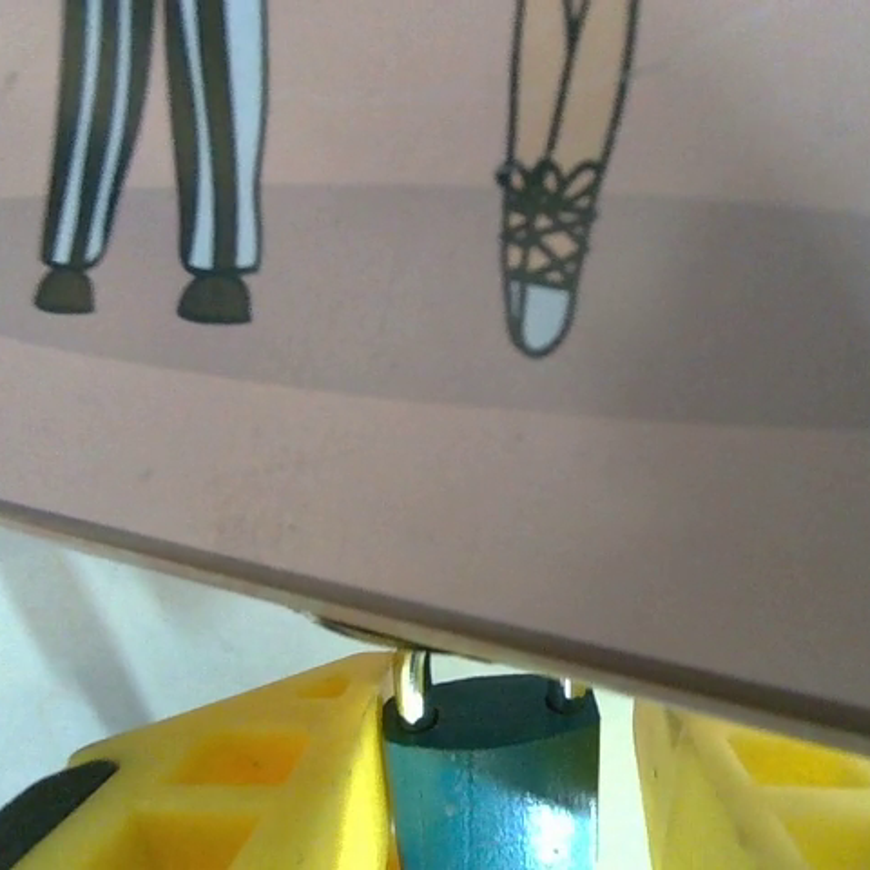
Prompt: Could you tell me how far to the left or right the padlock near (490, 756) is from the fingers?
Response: 0.3 centimeters left

